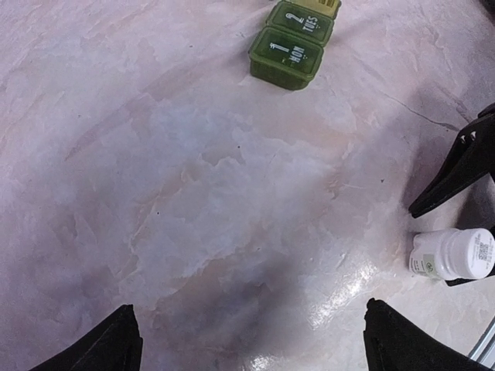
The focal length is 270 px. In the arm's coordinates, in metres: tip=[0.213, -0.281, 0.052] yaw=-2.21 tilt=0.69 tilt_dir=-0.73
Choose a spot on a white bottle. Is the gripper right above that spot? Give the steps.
White bottle: at (449, 254)
Spot straight below the gripper: (245, 299)
Error right in the picture: about 0.100 m
Error up in the picture: about 0.016 m
Picture right, in the arm's axes = (cos(yaw), sin(yaw)) = (cos(-2.21), sin(-2.21)) = (-0.597, -0.803)
Picture up, in the arm's axes = (-sin(yaw), cos(yaw)) = (0.803, -0.597)
Move = error right * picture right + error up * picture up = 0.100 * (-0.597, -0.803) + 0.016 * (0.803, -0.597) = (-0.047, -0.090) m
New position = tip + move = (0.213, -0.281) + (-0.047, -0.090) = (0.166, -0.371) m
Length of the move = sqrt((-0.047)^2 + (-0.090)^2) = 0.102 m
Lined up (within 0.02 m)? 0.102 >= 0.02, so no
